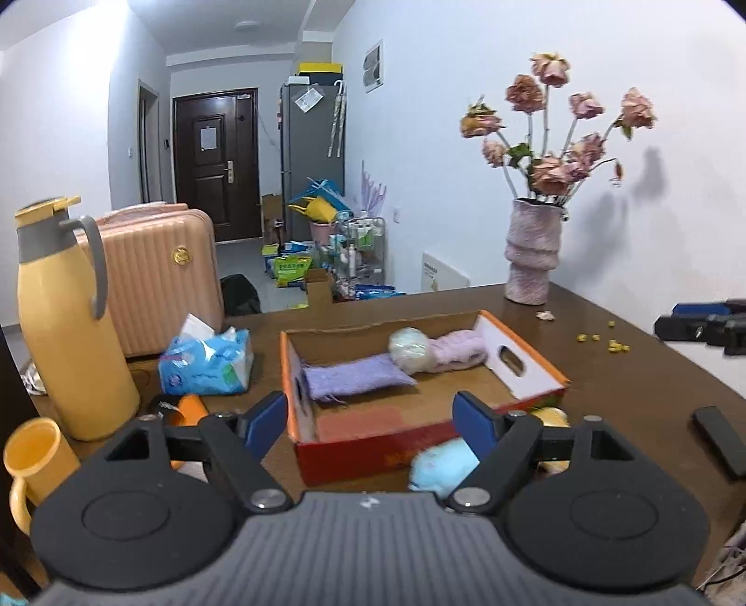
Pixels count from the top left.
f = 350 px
Question: Pushing it toward the image centre, which direction does the blue tissue pack go: right or left?
A. right B. left
Answer: A

Question: From the camera's view, which of the two is not the rightmost: the blue tissue pack or the pink fuzzy headband?
A. the blue tissue pack B. the pink fuzzy headband
Answer: A

